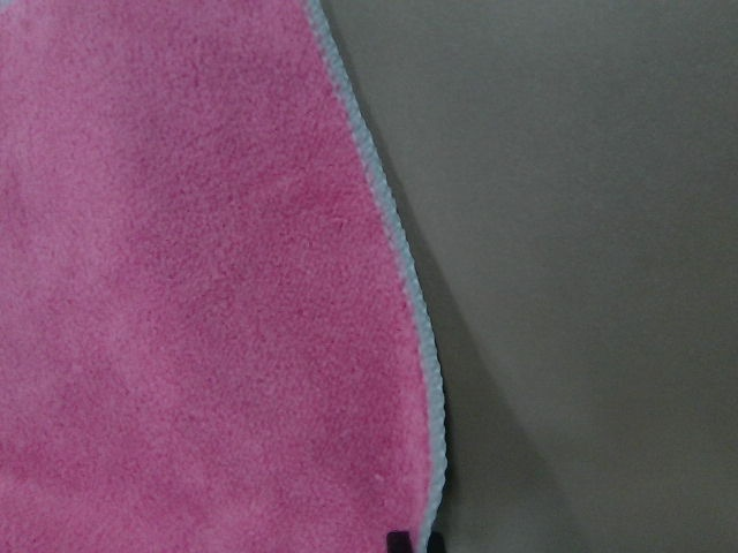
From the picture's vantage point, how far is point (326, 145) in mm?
162

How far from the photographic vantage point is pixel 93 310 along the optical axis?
0.655ft

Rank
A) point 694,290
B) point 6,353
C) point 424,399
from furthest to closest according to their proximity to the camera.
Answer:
1. point 6,353
2. point 424,399
3. point 694,290

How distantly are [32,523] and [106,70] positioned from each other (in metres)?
0.178

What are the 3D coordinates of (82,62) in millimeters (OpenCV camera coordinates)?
(-104, -77, 193)

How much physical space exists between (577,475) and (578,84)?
10.6 cm

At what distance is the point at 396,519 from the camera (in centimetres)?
16.1

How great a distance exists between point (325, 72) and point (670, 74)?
0.093 metres

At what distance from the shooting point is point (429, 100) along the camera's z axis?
0.153 m

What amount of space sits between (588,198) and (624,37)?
0.135ft

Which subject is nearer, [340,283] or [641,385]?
[641,385]

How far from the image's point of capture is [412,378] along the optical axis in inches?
6.20

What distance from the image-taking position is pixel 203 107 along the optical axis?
0.176 meters

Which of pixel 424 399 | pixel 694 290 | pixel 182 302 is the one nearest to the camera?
pixel 694 290

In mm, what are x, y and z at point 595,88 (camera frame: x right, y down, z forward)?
(59, -48, 138)

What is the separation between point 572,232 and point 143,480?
172 mm

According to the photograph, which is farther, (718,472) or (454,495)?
(454,495)

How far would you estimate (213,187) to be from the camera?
0.581 feet

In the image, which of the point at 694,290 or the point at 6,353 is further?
the point at 6,353

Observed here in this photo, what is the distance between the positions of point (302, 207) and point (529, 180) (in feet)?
0.224

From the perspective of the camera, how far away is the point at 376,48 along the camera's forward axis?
6.17 inches

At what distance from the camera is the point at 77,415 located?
0.206 meters

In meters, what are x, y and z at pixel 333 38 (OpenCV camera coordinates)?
(-0.011, -0.071, 0.161)
